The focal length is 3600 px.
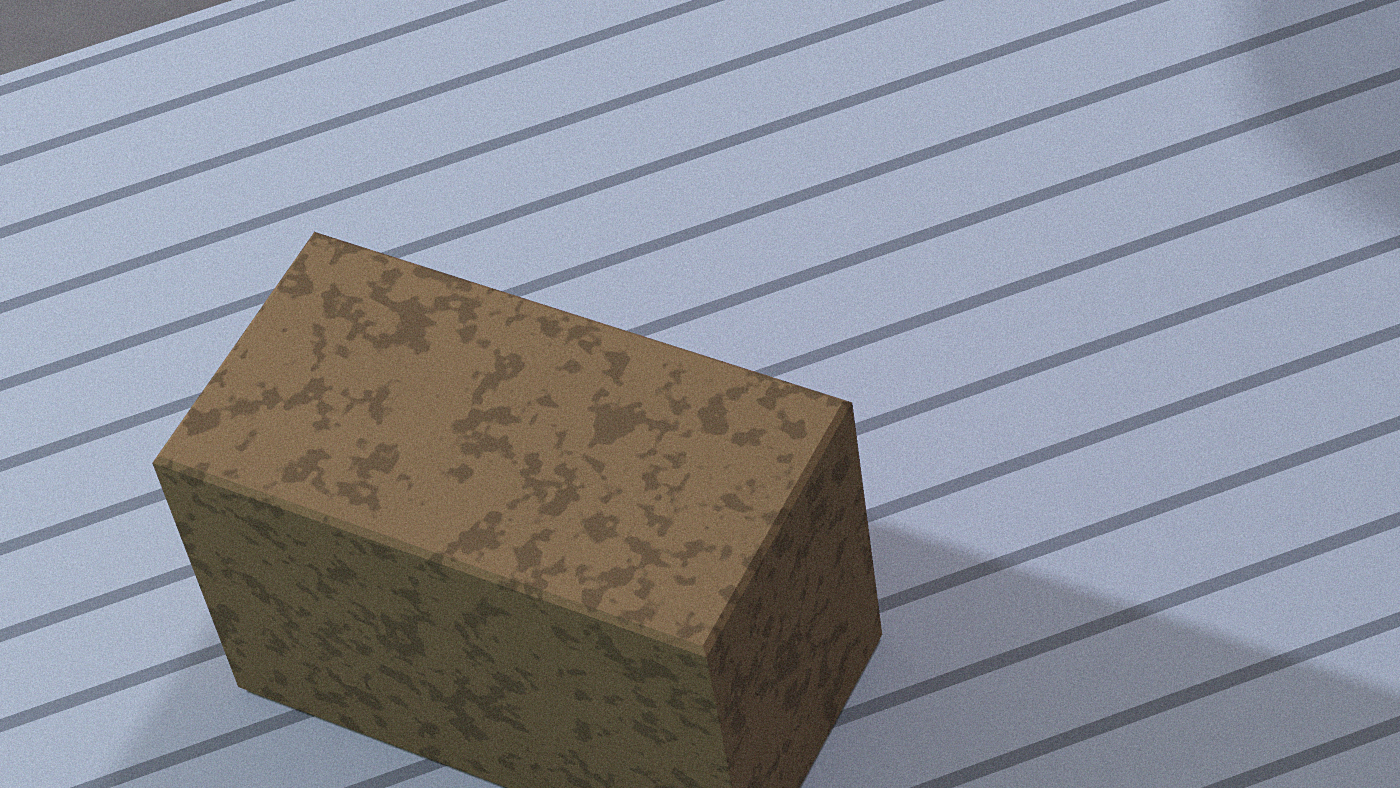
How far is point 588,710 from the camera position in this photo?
437 millimetres

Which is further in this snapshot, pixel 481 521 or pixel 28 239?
pixel 28 239

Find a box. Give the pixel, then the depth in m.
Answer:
[524, 534], 0.426 m

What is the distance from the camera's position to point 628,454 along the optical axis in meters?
0.43

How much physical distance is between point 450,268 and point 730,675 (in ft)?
0.39

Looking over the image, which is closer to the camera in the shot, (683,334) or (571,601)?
(571,601)

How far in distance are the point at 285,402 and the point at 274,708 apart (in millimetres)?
53

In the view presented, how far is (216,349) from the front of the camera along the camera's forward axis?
1.697 ft

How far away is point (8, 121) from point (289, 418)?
13.0cm

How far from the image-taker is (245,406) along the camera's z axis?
0.44 metres

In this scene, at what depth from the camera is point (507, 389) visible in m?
0.44

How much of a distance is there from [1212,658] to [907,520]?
46 millimetres

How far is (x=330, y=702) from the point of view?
470 mm

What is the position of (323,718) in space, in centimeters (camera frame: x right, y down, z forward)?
(-5.0, 4.3, 47.4)

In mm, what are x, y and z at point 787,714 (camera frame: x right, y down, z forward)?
(11, 40, 446)

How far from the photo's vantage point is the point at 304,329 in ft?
1.48

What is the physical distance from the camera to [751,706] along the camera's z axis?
43.3cm

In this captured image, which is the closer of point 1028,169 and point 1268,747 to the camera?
point 1268,747
